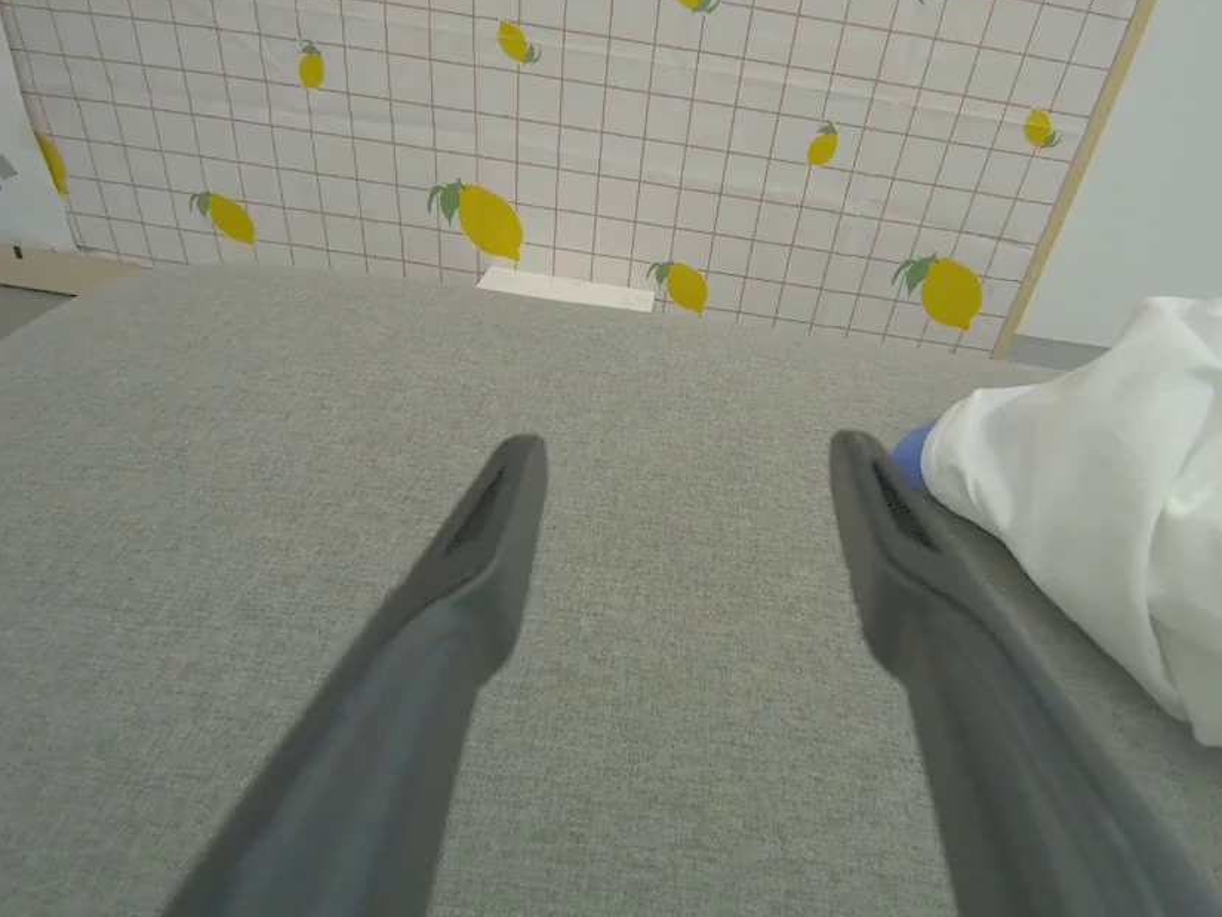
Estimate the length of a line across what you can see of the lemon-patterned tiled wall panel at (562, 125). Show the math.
Physical span: about 125.8 cm
Endpoints: (36, 125), (1096, 125)
Apparent span = 1096 - 36 = 1060 px
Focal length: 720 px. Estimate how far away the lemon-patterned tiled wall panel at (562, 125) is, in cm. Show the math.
Distance from the camera = focal length * physical span / apparent span = 720 * 125.8 / 1060 = 85.4 cm
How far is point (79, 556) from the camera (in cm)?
22.6
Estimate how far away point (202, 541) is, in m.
0.23
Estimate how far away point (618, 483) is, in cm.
27.8
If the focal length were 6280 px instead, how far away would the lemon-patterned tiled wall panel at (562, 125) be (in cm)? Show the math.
Distance from the camera = focal length * physical span / apparent span = 6280 * 125.8 / 1060 = 745.3 cm
